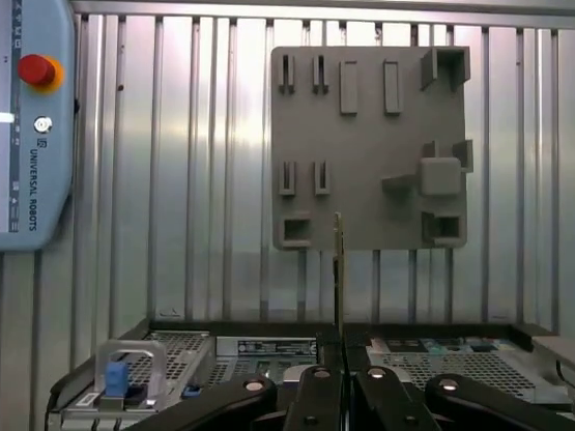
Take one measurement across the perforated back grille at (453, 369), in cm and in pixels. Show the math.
True size: about 11.3 cm
Endpoints: (384, 363), (524, 377)
Size in pixels = sqrt((524 - 384)^2 + (377 - 363)^2) = 141 px
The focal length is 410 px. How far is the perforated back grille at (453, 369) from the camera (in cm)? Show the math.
Distance = focal length * true size / size in pixels = 410 * 11.3 / 141 = 32.9 cm
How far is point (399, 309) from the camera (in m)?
0.439
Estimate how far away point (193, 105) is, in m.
0.440
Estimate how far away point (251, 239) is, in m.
0.437
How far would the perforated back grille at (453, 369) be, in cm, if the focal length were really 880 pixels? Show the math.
Distance = focal length * true size / size in pixels = 880 * 11.3 / 141 = 70.5 cm
